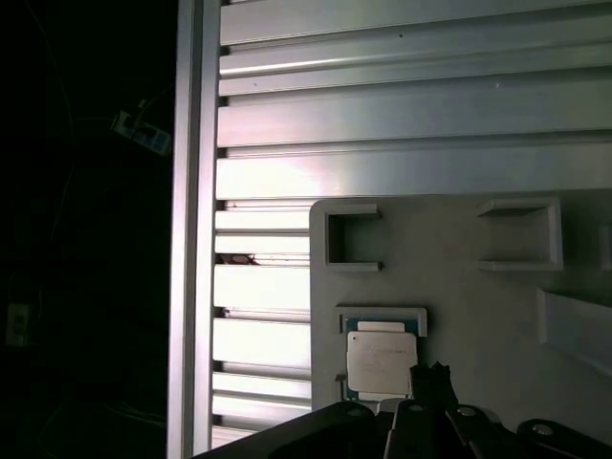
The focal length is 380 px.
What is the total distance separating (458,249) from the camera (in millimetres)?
228

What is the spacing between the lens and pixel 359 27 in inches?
10.10

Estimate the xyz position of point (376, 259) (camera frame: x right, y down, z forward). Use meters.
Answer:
(0.046, 0.015, 0.242)

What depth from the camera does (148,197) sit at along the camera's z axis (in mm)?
1209

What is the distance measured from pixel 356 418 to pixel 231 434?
0.201m

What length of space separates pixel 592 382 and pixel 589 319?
56 millimetres

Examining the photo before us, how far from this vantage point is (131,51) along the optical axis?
1.275m

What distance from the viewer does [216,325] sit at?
0.274 meters

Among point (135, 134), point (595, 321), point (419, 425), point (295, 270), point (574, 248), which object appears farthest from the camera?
point (135, 134)

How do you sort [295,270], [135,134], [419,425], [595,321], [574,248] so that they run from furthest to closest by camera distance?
[135,134] > [295,270] > [574,248] > [595,321] > [419,425]

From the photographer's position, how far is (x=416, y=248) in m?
0.235

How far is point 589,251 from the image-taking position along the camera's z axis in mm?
207

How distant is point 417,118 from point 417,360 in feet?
0.502

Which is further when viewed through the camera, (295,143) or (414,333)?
(295,143)

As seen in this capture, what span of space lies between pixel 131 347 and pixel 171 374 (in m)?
1.075

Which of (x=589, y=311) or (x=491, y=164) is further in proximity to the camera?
(x=491, y=164)

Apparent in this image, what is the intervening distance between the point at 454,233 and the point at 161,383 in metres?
1.168

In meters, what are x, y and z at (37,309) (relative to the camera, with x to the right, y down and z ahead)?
(-0.963, 0.262, 1.355)

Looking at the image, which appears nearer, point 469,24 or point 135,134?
point 469,24

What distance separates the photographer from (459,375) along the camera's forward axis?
22.3 cm

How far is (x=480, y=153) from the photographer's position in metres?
0.232

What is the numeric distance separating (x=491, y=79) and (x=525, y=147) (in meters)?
0.048

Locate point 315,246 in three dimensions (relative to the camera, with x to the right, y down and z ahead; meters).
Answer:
(0.007, 0.006, 0.253)
